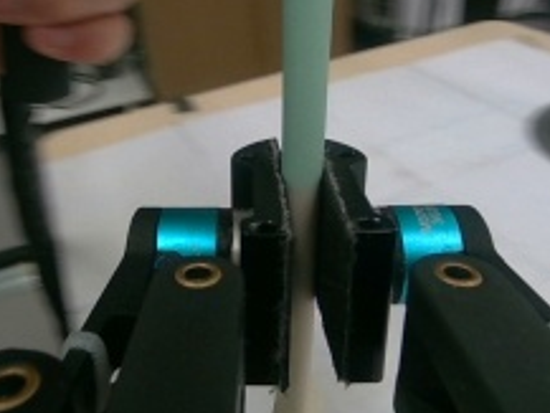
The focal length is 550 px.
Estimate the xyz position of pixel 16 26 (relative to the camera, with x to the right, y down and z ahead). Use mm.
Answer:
(-86, -60, 175)

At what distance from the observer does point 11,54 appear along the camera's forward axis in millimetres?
183

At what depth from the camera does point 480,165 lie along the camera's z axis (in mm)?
414

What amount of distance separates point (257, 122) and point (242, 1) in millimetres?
1468

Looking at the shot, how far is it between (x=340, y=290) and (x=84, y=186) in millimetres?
389

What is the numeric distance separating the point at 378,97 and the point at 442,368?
0.485m

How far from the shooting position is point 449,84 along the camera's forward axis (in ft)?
1.767

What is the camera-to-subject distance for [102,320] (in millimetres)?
70

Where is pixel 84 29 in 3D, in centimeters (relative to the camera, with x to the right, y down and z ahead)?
(-6.3, -5.9, 17.5)

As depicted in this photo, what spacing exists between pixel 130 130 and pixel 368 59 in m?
0.290

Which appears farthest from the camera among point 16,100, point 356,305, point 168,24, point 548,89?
point 168,24

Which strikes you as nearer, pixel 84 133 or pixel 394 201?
pixel 394 201

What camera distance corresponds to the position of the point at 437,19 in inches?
54.25

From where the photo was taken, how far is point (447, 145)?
44.1 centimetres

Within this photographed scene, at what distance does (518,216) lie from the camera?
36.1cm

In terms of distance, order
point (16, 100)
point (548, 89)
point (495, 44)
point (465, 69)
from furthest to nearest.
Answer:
point (495, 44) → point (465, 69) → point (548, 89) → point (16, 100)

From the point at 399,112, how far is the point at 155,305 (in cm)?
46.0

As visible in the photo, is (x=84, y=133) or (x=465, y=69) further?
(x=465, y=69)

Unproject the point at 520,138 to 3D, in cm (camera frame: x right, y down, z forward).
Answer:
(19.2, -5.4, 44.2)

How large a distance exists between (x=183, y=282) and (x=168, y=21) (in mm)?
1843

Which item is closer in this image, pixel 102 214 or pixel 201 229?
pixel 201 229

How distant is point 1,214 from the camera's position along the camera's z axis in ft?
5.338

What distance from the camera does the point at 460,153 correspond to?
0.430m
